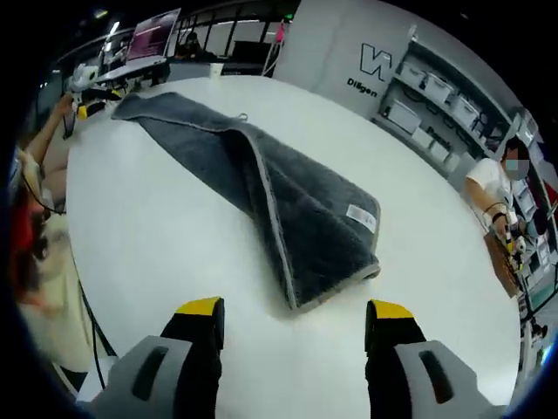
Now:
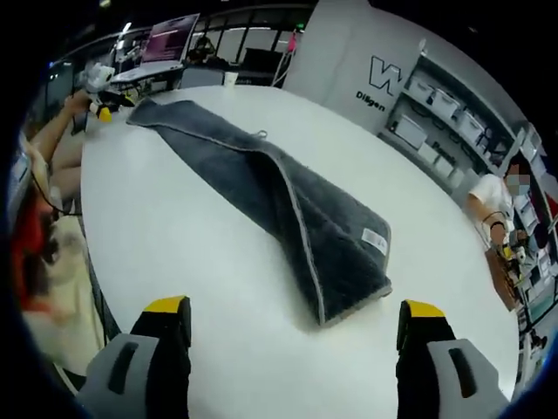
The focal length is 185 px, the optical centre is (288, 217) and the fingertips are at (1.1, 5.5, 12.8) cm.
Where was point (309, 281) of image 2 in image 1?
[278, 257]
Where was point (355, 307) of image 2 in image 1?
[335, 289]
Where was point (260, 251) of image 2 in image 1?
[234, 232]
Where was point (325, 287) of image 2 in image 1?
[295, 264]
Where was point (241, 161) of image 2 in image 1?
[217, 142]
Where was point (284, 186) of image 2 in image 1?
[254, 158]
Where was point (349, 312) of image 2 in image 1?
[328, 295]
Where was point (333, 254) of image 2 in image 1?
[308, 228]
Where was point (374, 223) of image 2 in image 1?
[361, 199]
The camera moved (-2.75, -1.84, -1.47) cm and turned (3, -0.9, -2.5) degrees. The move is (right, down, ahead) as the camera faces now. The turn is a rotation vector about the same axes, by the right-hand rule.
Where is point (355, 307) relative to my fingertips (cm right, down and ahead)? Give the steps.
In image 1: (335, 289)
Lens distortion: too large to triangulate
Depth by eye ≈ 17.0 cm
Right of the camera ≈ 7.1 cm
Down from the camera ≈ 9.6 cm
Offset = (right, down, depth) - fingertips = (7.1, 9.6, 17.0) - (1.1, 5.5, 12.8) = (6.0, 4.1, 4.2) cm
Between the fingers? no
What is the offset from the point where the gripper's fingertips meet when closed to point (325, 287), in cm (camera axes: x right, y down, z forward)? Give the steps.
In image 1: (295, 264)
Lens distortion: too large to triangulate
Depth by eye ≈ 18.7 cm
Right of the camera ≈ 4.0 cm
Down from the camera ≈ 7.6 cm
Offset = (right, down, depth) - fingertips = (4.0, 7.6, 18.7) - (1.1, 5.5, 12.8) = (2.9, 2.1, 5.9) cm
Between the fingers? no
